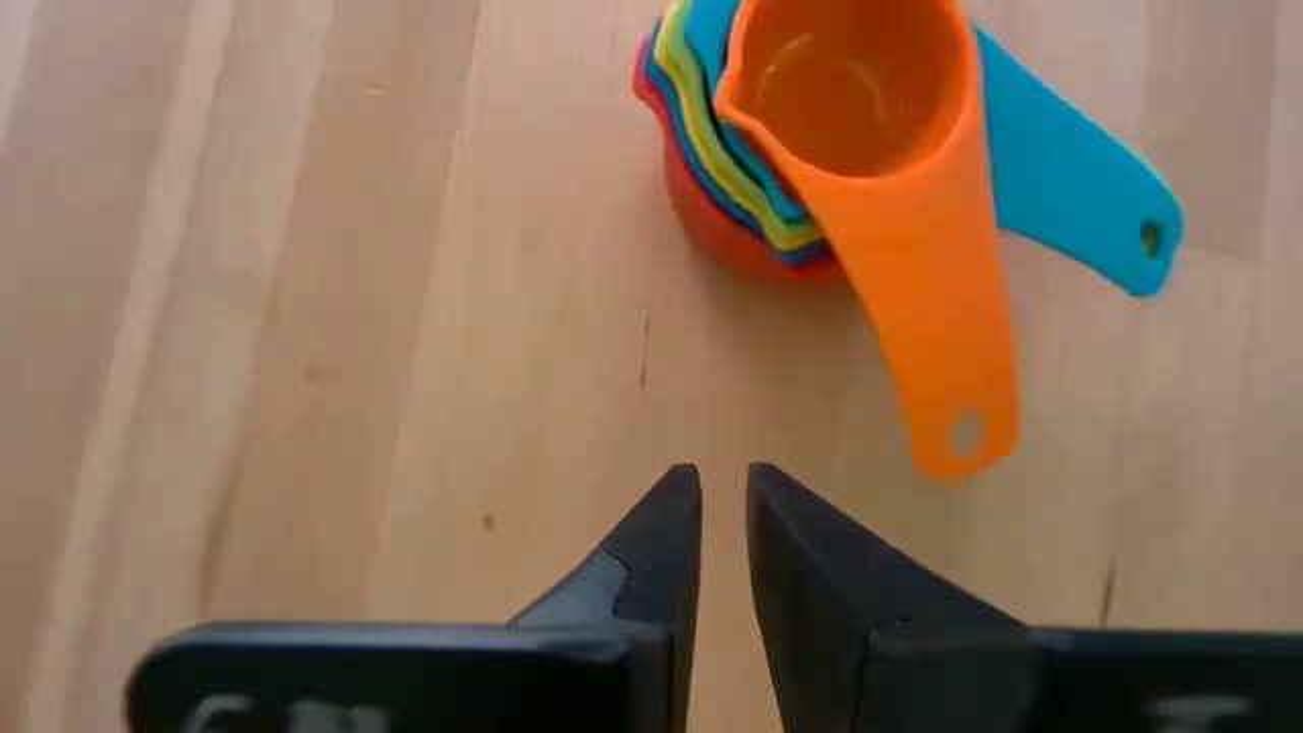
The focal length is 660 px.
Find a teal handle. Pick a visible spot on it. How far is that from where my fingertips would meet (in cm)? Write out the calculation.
Where the fingertips would meet: at (718, 488), depth ≈ 11.0 cm
Teal handle: at (1078, 176), depth ≈ 16.1 cm
Forward = object depth − fingertip depth = 16.1 − 11.0 = 5.1 cm
Right of the fingertips ≈ 9.4 cm
Down from the fingertips ≈ -6.8 cm
Straight-line distance = √(forward² + right² + down²) = √(5.1² + 9.4² + (-6.8)²) = 12.7 cm
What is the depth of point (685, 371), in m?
0.21
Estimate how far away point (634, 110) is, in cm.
22.2
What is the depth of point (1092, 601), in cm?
21.5
